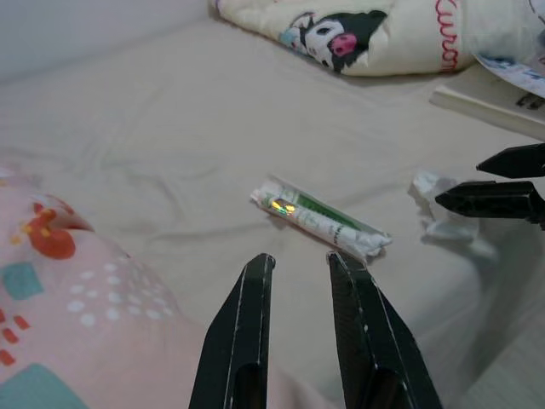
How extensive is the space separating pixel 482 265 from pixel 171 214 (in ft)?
1.01

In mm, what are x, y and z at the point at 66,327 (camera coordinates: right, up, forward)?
(-99, -59, 167)

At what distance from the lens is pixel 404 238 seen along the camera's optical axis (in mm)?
320

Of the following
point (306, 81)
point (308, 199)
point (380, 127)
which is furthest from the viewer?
point (306, 81)

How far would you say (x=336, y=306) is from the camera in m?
0.10

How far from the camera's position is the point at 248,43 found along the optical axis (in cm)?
75.9

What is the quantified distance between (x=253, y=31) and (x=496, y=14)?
1.602 ft

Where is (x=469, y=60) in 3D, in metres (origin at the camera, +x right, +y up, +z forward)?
(0.284, 0.209, 0.504)

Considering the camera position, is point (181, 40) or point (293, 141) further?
point (181, 40)

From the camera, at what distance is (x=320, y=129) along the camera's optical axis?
0.47 m

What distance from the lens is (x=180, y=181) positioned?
1.393 feet

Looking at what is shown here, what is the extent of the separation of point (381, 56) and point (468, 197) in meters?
0.32

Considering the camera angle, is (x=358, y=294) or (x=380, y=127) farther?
(x=380, y=127)

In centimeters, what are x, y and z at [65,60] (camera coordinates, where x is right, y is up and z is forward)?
(-48.8, 33.5, 81.9)

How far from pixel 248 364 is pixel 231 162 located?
38.6 cm

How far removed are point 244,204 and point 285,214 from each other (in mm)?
55

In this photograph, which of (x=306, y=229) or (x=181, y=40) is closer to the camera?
(x=306, y=229)

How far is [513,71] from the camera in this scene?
1.549 feet

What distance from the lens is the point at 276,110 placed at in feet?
1.72

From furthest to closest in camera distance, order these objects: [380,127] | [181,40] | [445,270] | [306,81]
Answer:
[181,40]
[306,81]
[380,127]
[445,270]

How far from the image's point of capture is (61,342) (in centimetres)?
16.1

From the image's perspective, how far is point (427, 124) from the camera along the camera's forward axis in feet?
1.46

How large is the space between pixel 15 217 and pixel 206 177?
0.22m
